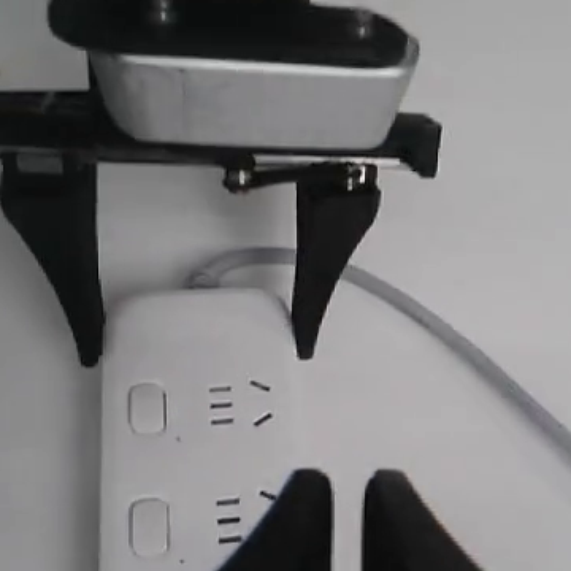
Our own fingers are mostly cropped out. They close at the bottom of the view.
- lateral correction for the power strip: left
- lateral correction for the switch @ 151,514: left
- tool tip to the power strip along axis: 7 inches
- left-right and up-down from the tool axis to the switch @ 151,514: left 2 inches, down 3 inches
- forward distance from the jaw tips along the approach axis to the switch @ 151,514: 5 inches
